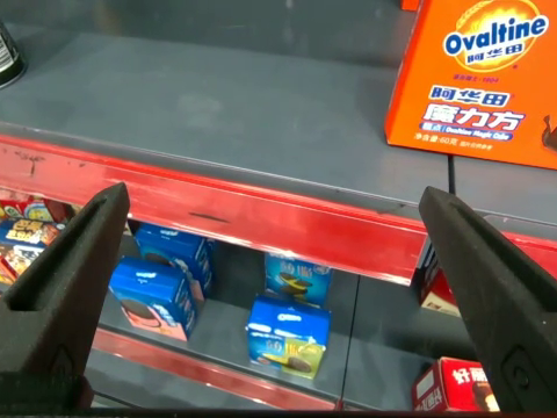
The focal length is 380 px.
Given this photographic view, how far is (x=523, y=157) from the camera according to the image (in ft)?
0.744

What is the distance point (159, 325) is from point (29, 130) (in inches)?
15.33

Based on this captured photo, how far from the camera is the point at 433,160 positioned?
236mm

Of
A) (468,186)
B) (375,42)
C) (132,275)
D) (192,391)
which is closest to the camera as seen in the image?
(468,186)

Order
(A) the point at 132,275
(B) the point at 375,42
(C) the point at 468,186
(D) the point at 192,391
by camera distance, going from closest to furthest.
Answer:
(C) the point at 468,186 → (B) the point at 375,42 → (A) the point at 132,275 → (D) the point at 192,391

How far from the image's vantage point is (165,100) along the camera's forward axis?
0.911 feet

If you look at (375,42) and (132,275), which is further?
(132,275)

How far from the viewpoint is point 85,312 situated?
3.30 inches

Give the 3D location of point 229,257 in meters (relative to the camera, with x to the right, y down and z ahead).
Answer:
(-0.090, 0.087, 0.684)

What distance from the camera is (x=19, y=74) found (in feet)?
0.973

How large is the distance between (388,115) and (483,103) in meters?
0.052

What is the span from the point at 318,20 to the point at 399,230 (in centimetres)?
24.4

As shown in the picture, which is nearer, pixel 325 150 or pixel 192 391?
pixel 325 150

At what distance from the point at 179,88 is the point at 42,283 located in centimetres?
23.9

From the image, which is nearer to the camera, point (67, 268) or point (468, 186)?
point (67, 268)

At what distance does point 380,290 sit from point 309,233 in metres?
0.465

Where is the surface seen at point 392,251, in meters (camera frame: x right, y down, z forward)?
(0.064, 0.024, 0.221)

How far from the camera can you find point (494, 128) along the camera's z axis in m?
0.217

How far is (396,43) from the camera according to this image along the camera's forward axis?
0.334m

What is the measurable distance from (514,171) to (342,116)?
0.107 metres

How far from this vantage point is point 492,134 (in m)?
0.220

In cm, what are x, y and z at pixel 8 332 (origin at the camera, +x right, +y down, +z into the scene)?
(-4.8, 2.2, 6.4)

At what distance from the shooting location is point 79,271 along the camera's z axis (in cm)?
8.0
